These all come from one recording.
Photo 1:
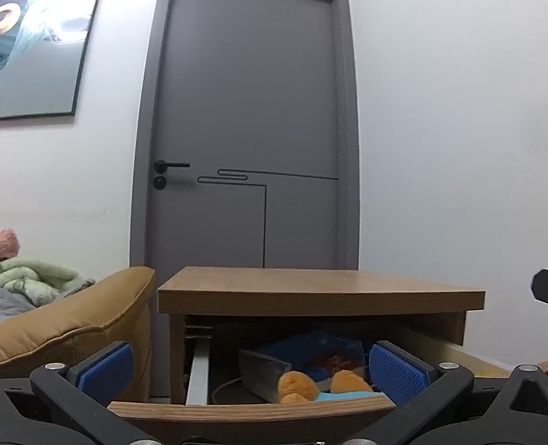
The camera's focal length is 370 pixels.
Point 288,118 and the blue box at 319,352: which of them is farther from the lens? point 288,118
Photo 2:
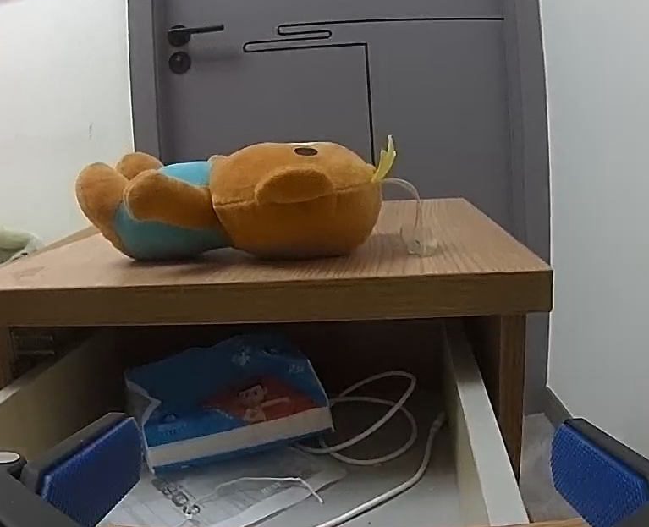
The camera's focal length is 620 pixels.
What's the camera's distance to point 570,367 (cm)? 128.2 centimetres
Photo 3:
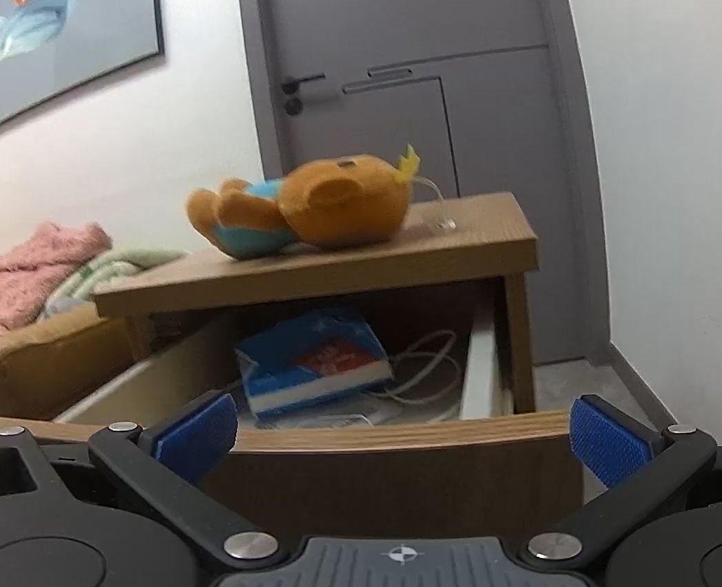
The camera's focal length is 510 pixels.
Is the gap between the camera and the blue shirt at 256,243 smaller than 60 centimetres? yes
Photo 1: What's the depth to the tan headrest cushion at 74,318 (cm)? 27.2 centimetres
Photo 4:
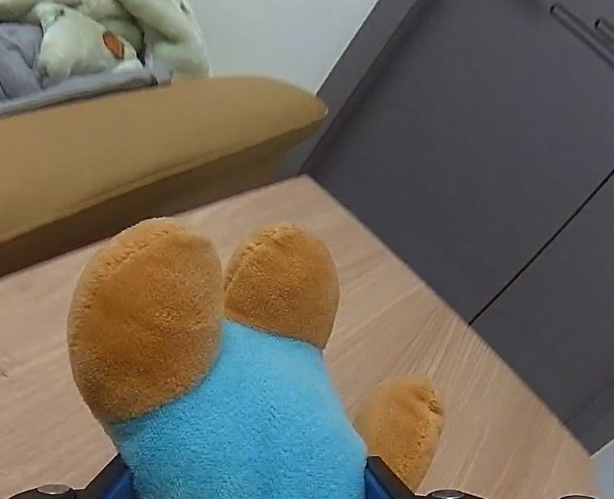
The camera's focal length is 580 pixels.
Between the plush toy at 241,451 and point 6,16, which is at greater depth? point 6,16
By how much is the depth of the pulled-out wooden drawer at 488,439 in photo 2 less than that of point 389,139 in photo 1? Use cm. 100.9 centimetres
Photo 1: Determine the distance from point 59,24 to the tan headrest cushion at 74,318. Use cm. 154.7 centimetres
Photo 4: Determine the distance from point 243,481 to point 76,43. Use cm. 69.6 centimetres
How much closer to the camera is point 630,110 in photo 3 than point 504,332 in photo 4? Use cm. 27.5 centimetres
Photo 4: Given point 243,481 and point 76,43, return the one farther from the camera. point 76,43
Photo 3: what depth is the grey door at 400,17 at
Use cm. 130.8 centimetres
